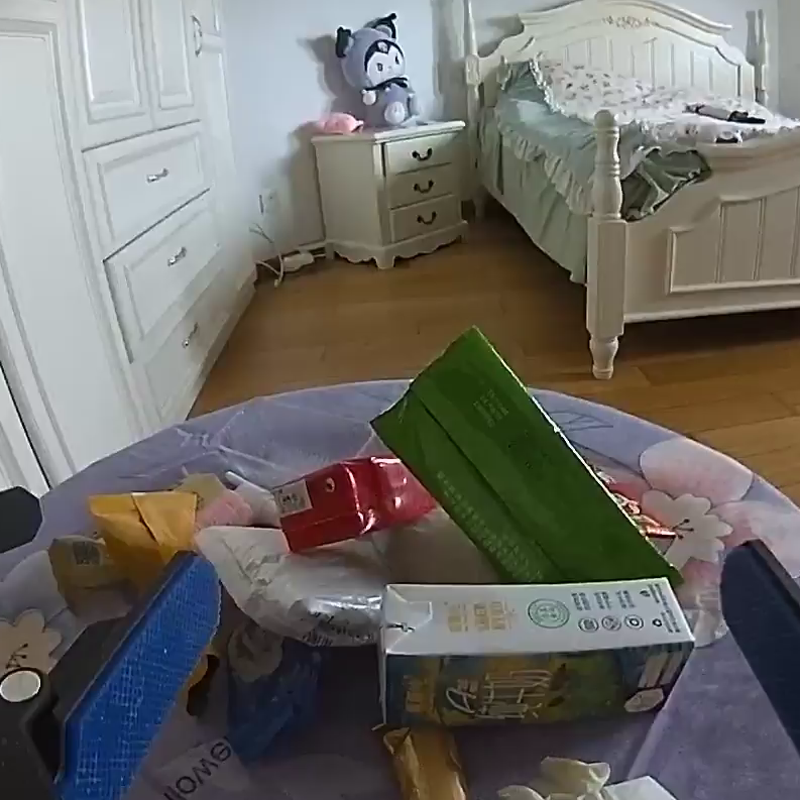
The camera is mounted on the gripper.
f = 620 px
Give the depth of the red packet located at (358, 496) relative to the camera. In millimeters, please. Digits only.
256

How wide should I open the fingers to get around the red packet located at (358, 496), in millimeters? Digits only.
32

